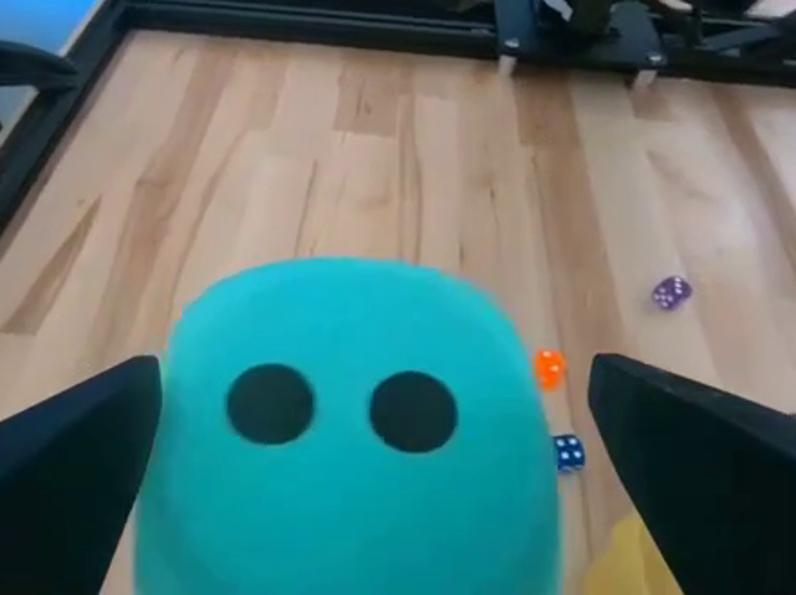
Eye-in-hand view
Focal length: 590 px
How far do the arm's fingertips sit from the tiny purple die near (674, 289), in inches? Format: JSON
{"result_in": 10.9}

